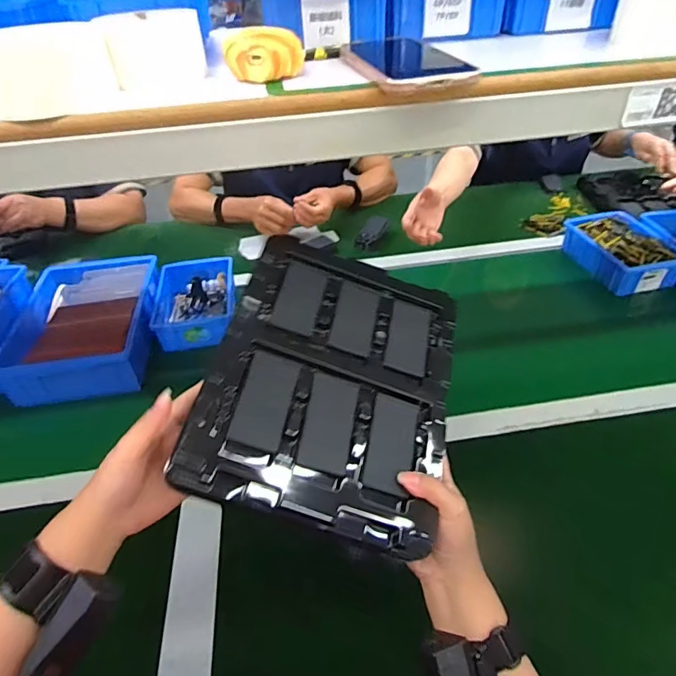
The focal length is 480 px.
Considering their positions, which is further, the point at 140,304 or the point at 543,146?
the point at 543,146

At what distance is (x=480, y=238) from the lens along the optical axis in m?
1.07

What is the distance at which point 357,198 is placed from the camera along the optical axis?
115.8cm

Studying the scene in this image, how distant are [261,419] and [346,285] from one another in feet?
0.59

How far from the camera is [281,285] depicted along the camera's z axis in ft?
1.58

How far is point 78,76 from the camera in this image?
41.0 centimetres

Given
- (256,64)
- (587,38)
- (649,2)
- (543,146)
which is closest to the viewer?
(256,64)

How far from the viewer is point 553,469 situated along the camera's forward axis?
67.9 cm

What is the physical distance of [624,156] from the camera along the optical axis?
132.8cm

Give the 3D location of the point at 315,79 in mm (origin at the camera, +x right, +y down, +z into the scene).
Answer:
(-22, -260, 481)

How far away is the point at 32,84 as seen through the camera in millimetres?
395

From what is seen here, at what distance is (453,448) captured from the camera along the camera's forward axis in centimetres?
75.8

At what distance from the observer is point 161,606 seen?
1.639ft

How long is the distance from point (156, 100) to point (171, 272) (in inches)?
20.87

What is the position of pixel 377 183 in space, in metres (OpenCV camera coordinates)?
(0.098, -0.384, 1.192)

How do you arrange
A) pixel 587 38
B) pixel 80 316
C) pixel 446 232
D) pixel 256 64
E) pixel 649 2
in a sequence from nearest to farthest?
pixel 256 64
pixel 649 2
pixel 587 38
pixel 80 316
pixel 446 232

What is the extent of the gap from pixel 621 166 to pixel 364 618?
1351mm

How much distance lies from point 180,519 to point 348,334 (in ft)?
1.02

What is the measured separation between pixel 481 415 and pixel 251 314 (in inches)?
15.51

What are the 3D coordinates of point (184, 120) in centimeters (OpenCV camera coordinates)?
(-12.6, -17.8, 39.2)

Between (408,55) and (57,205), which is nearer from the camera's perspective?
(408,55)

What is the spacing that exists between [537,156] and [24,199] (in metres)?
1.23

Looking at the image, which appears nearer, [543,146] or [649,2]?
[649,2]
